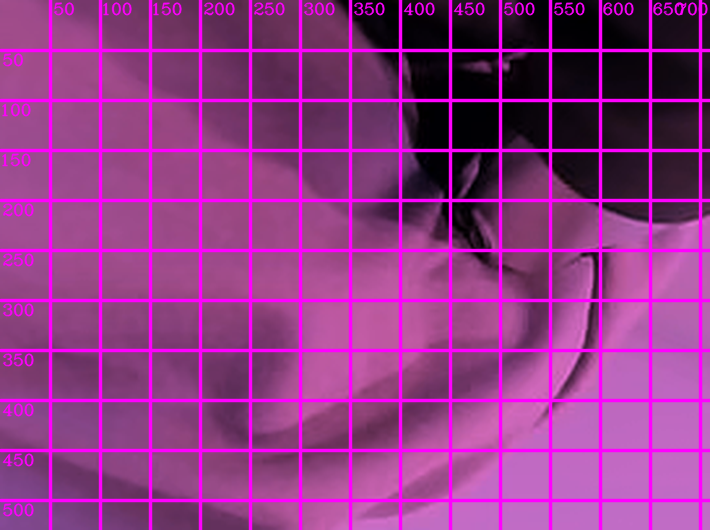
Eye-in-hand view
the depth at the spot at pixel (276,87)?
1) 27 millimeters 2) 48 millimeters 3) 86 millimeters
3
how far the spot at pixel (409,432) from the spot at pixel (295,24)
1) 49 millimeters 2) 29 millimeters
1
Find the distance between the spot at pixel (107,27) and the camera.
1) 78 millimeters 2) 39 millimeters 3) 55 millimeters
1
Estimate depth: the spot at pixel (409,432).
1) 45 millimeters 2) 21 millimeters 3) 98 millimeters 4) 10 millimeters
3
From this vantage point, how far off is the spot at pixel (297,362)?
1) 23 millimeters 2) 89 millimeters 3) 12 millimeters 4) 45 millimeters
2
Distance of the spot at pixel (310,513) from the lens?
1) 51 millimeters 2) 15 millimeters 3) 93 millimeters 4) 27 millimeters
3
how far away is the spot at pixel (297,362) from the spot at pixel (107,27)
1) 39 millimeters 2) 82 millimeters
1
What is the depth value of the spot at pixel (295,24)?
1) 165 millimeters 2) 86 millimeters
2
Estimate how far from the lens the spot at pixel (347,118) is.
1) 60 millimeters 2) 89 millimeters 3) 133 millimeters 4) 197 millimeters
2
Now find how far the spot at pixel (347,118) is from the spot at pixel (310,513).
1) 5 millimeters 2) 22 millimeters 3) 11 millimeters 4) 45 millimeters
4
